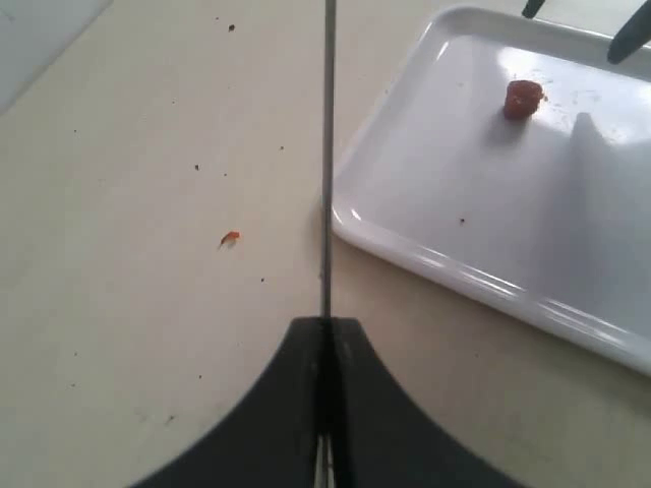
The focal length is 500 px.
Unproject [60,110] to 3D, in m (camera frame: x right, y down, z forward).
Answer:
(-0.181, -0.077, 0.348)

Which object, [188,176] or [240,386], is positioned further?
[188,176]

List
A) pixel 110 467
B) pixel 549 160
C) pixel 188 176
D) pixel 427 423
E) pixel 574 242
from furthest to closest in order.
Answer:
1. pixel 188 176
2. pixel 549 160
3. pixel 574 242
4. pixel 110 467
5. pixel 427 423

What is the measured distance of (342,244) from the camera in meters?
0.271

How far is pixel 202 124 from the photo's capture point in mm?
326

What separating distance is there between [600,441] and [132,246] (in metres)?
0.249

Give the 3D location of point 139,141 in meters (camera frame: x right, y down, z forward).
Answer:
(-0.118, -0.051, 0.325)

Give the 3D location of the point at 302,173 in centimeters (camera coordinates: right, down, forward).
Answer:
(-1.2, -2.9, 29.8)

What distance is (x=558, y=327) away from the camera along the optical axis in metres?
0.229

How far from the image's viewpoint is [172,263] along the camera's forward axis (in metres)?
0.277

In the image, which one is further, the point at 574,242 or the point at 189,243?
the point at 189,243

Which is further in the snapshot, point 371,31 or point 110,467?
point 371,31

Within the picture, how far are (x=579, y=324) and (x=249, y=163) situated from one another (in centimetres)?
19.7

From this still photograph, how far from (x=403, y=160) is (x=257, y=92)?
0.112 metres

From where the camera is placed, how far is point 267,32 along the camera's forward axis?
0.364m

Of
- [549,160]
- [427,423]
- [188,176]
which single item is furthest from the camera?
[188,176]

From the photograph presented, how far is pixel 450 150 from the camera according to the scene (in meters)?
0.291

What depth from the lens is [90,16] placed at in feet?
1.294

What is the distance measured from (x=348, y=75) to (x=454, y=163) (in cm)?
9.8

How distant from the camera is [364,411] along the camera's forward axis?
0.077m

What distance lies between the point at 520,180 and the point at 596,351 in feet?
0.317

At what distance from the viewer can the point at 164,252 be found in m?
0.282

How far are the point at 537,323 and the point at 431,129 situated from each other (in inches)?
5.02
